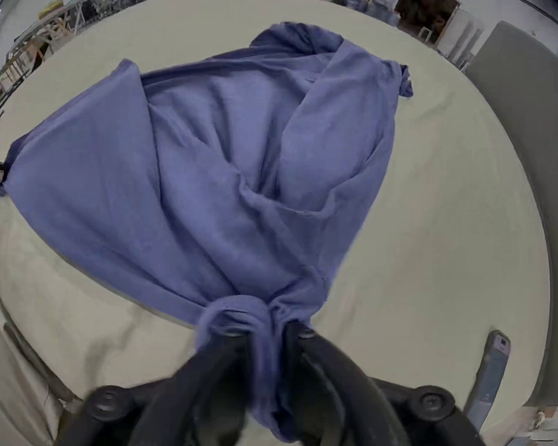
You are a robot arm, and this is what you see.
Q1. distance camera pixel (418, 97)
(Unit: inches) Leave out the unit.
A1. 10

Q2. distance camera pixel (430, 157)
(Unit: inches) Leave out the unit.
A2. 8

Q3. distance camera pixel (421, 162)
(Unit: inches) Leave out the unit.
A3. 8

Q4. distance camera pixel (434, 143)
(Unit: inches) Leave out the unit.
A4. 8

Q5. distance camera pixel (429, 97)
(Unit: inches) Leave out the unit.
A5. 11

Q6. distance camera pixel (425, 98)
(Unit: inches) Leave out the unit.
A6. 11

